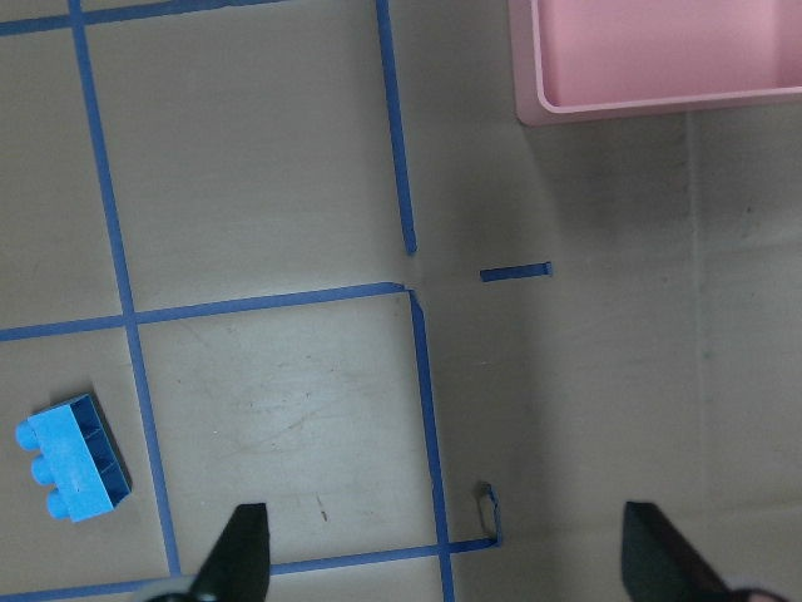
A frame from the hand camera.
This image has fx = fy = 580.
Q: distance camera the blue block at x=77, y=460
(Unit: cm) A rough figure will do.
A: 47
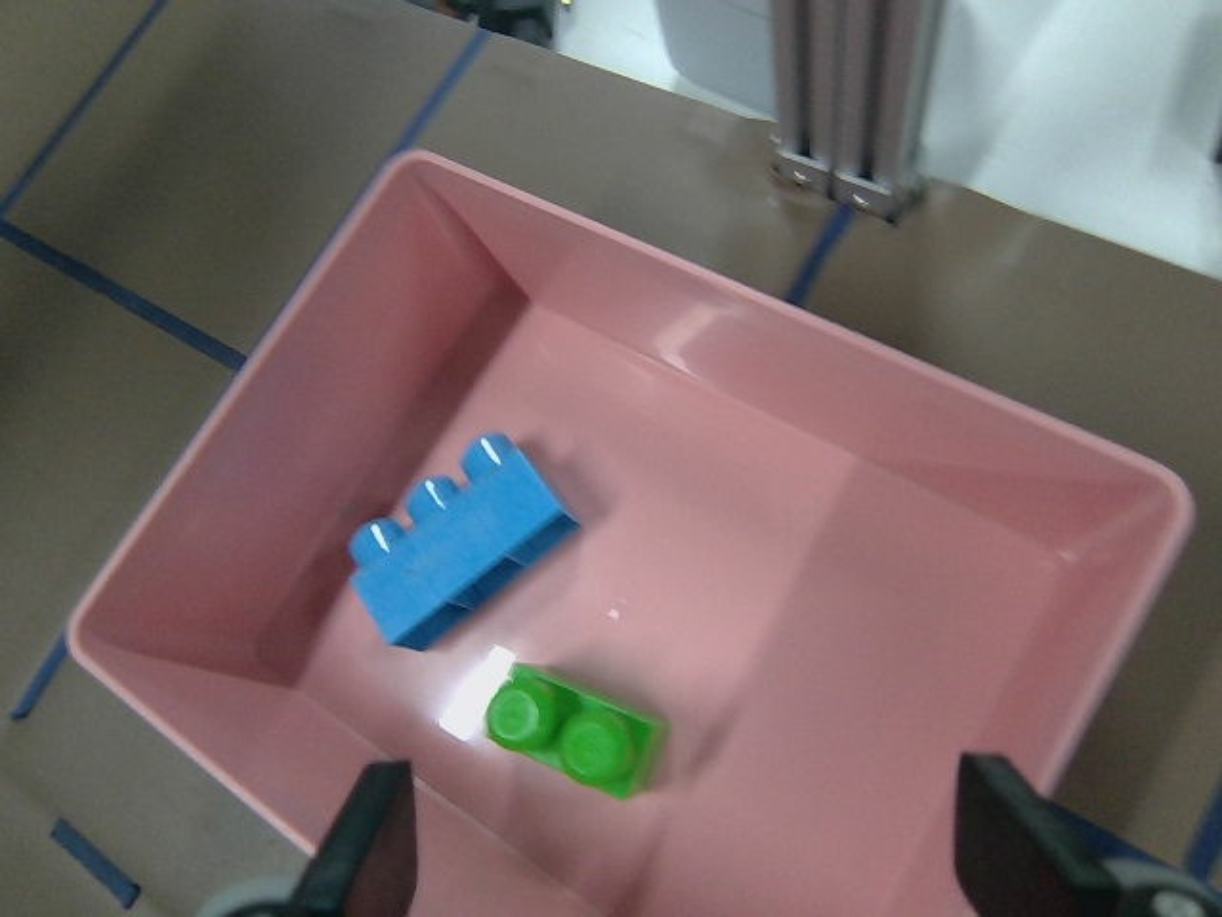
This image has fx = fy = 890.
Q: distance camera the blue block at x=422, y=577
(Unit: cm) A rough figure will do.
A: 39
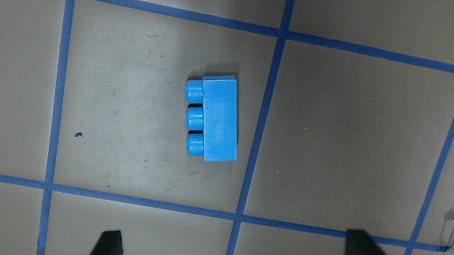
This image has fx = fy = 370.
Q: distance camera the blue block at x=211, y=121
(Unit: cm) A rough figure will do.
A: 41
